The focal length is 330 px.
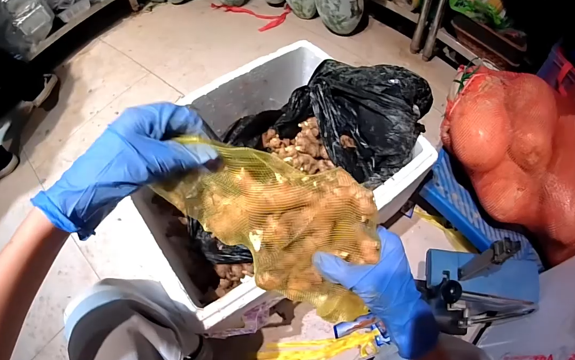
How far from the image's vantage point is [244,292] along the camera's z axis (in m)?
0.505

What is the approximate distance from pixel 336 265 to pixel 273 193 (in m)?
0.074

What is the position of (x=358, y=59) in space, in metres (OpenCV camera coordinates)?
(0.297, -0.488, 1.246)

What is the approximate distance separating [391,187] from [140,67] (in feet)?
3.657

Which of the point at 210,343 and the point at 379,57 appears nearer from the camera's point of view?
the point at 210,343

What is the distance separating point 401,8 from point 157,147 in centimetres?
128.0

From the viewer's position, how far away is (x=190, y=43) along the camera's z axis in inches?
51.38

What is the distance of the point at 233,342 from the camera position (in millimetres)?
715

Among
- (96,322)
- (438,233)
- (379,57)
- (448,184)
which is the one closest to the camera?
(96,322)

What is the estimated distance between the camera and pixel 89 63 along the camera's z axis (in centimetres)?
124.0

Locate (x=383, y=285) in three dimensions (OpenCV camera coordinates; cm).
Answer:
(8.1, 8.2, 25.1)

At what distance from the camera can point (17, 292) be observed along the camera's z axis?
0.178m

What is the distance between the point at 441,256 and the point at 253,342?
18.87 inches

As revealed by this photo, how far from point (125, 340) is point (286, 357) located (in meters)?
0.500

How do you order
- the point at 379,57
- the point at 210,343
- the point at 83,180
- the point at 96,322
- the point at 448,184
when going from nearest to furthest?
the point at 83,180
the point at 96,322
the point at 210,343
the point at 448,184
the point at 379,57

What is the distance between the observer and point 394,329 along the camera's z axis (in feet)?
0.847

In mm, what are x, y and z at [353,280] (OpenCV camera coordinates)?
(54, 77, 246)

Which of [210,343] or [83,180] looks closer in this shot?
[83,180]

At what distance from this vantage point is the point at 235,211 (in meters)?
0.256

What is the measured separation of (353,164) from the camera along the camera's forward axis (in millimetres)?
779

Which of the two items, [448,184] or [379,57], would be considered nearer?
[448,184]

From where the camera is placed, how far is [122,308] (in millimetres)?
324

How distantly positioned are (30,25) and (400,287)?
1.607 meters
